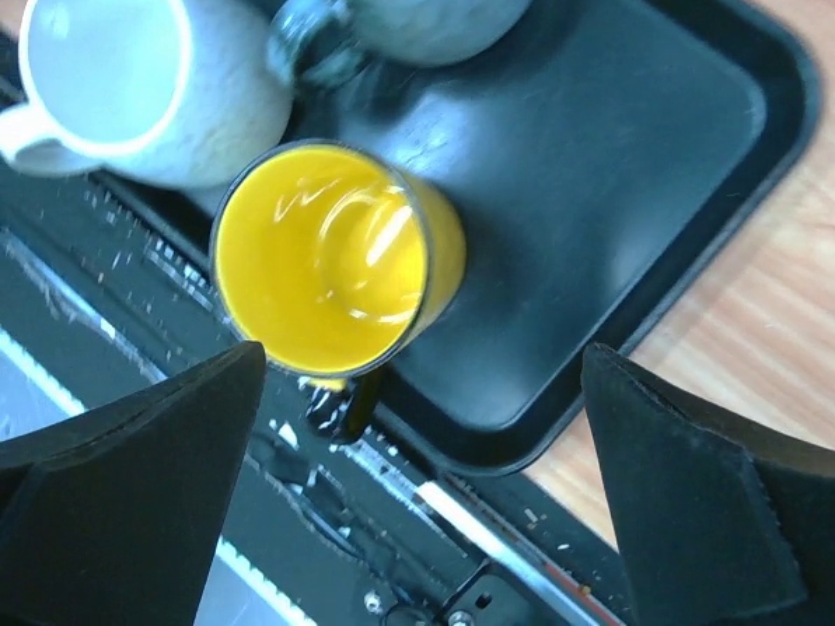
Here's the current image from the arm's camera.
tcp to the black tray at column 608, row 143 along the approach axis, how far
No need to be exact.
About 13 cm

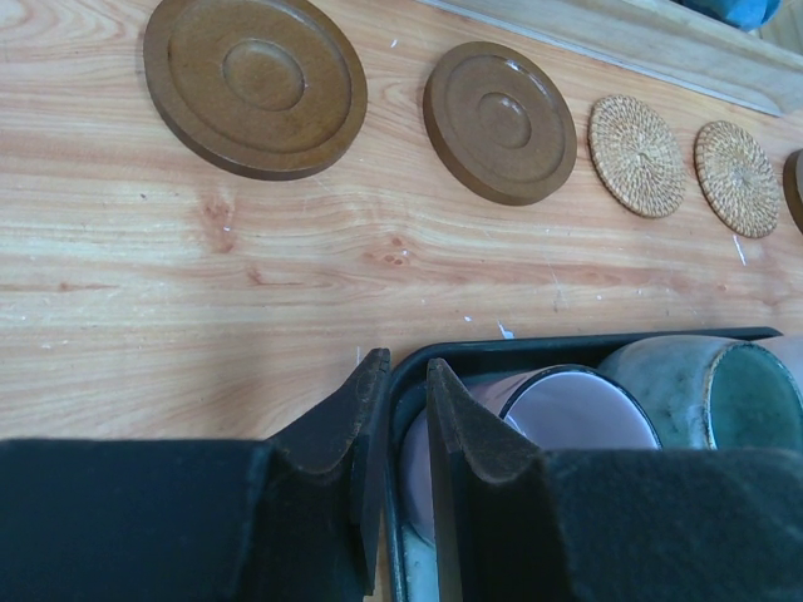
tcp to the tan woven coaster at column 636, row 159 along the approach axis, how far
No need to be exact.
About 24 cm

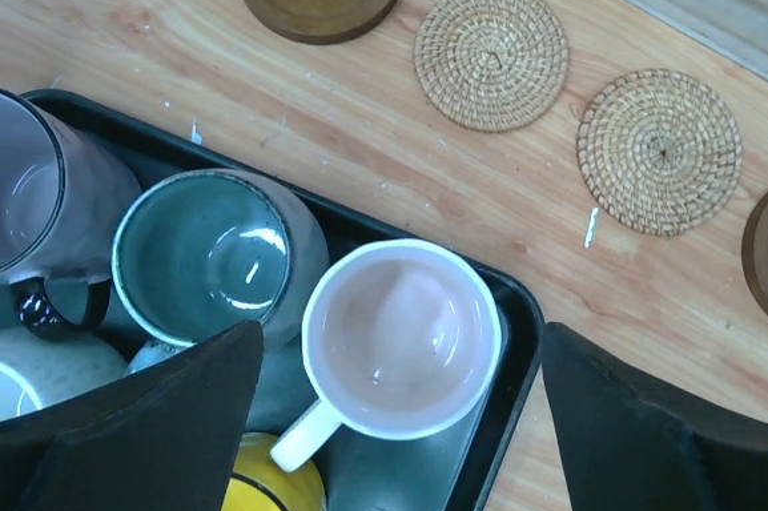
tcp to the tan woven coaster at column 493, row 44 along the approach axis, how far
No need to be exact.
About 24 cm

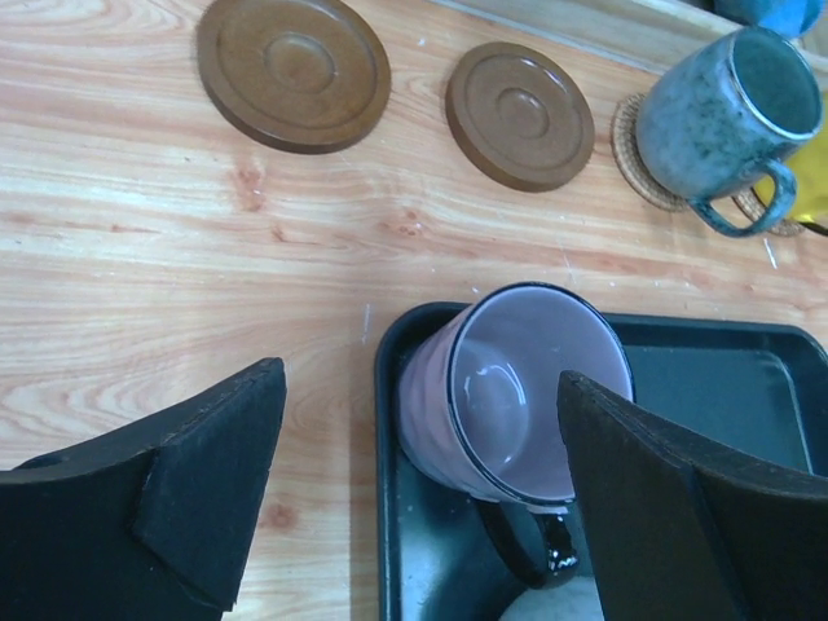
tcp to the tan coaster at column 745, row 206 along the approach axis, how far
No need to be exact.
About 25 cm

